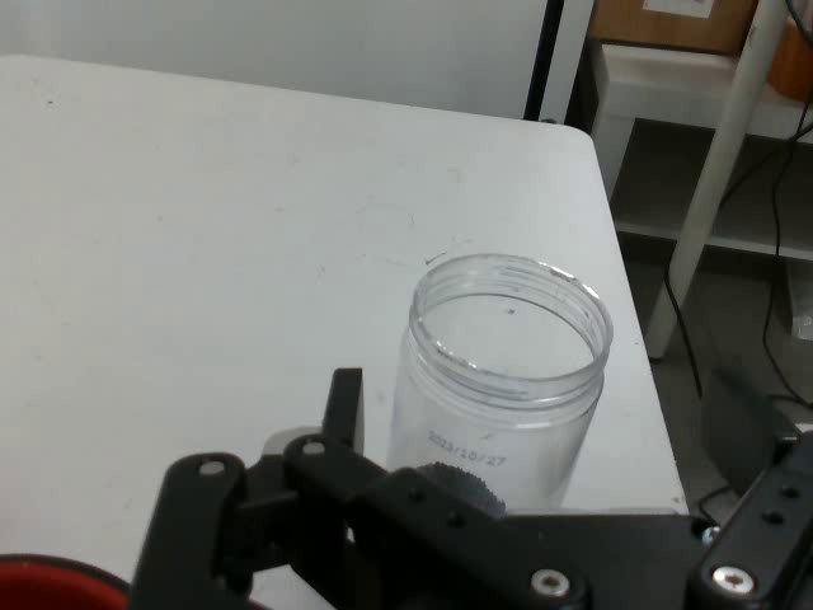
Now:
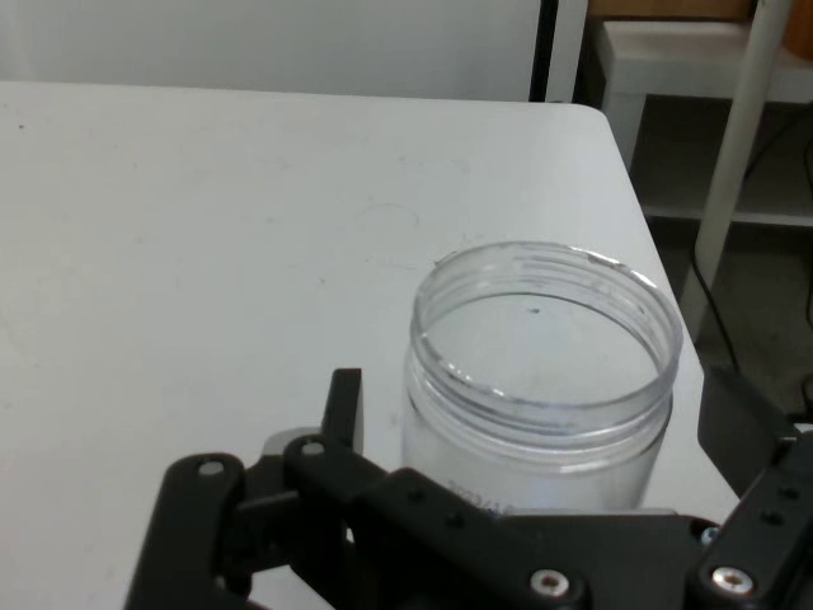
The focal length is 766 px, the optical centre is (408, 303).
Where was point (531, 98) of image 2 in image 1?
[526, 112]
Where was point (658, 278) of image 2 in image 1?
[622, 294]
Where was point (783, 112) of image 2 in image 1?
[763, 145]
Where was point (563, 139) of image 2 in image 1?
[551, 157]
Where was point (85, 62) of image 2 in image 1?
[103, 40]
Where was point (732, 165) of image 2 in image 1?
[709, 192]
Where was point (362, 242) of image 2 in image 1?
[361, 237]
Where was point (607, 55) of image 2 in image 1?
[602, 77]
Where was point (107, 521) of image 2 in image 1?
[126, 462]
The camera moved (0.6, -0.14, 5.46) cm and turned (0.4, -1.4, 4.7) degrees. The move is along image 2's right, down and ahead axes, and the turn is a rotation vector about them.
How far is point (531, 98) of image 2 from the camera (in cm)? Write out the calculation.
In image 1: (526, 112)
Lens distortion: small
With the camera's turn undone = (526, 112) rotated by (-0.4, 1.4, -4.7) degrees = (529, 107)
Disparity in y = 107 - 98 = 9 px, too small to triangulate
Depth by eye ≈ 86.3 cm
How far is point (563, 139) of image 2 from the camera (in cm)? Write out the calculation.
In image 1: (551, 157)
Lens distortion: small
With the camera's turn undone = (551, 157) rotated by (-0.4, 1.4, -4.7) degrees = (558, 150)
Disparity in y = 150 - 139 = 11 px
Pixels from centre = 150 - 303 = -153 px
Depth = (focal length · move down - pixels from centre · move ahead) / disparity = (766 · (-0.14) - (-153) · 5.46) / 11 = (-107.24 - (-835.38)) / 11 = 728.14 / 11 = 66.2 cm
